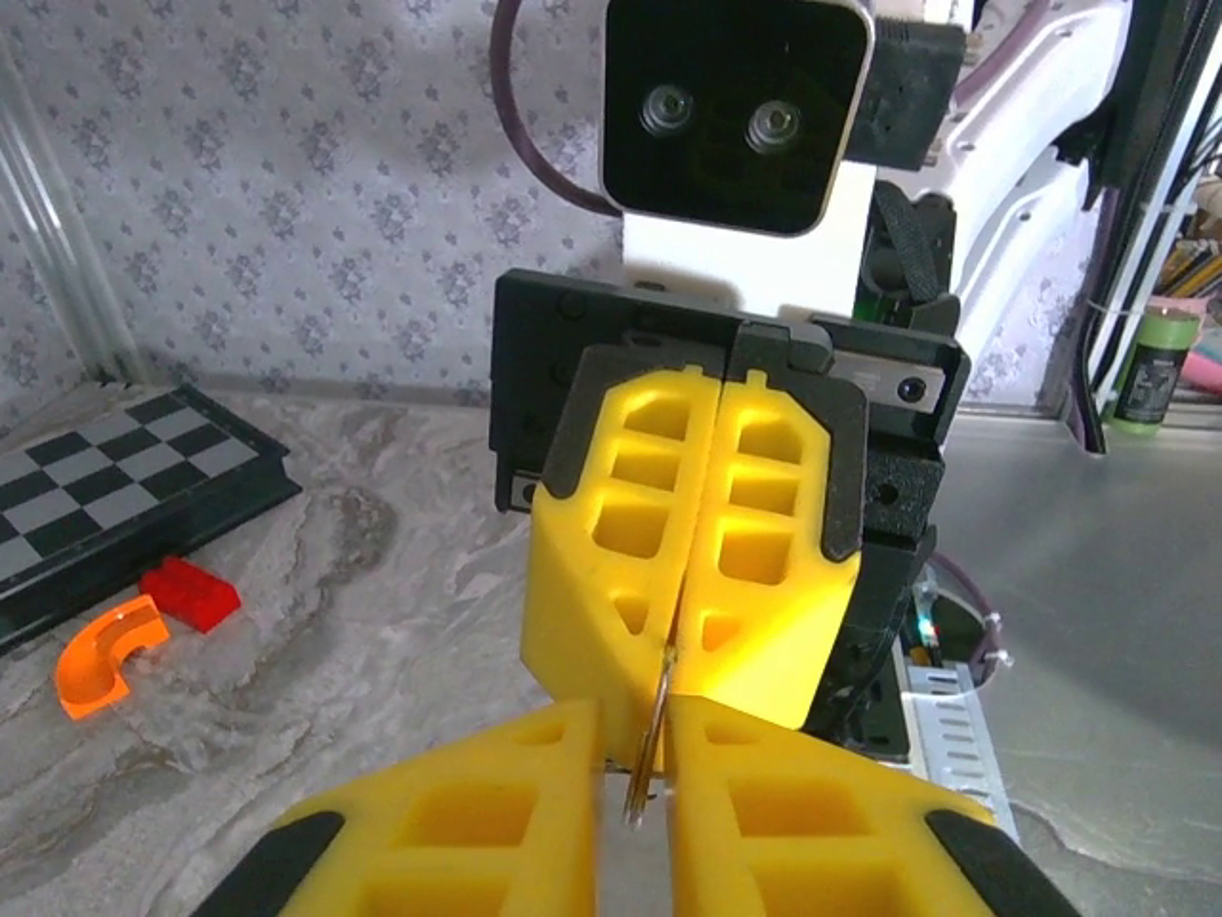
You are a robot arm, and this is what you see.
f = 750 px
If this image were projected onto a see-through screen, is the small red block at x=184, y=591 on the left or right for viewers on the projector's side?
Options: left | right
left
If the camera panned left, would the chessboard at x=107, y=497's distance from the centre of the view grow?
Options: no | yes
no
